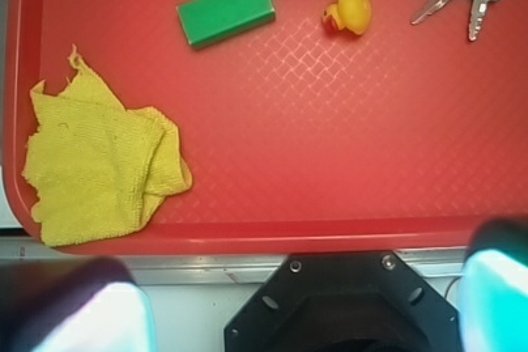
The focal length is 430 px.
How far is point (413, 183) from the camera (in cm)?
28.6
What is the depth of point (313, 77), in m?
0.290
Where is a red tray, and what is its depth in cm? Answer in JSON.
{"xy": [435, 165], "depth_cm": 28.7}
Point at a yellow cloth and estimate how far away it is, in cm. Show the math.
Location: (97, 153)
Endpoints: (31, 217), (139, 109)
Size in the image = √((139 − 31)² + (217 − 109)²) = 153 px
Real size ≈ 9.9 cm
Depth = focal length × real size ÷ size in the image = 430 × 9.9 ÷ 153 = 27.8 cm
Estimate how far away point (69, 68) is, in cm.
28.9
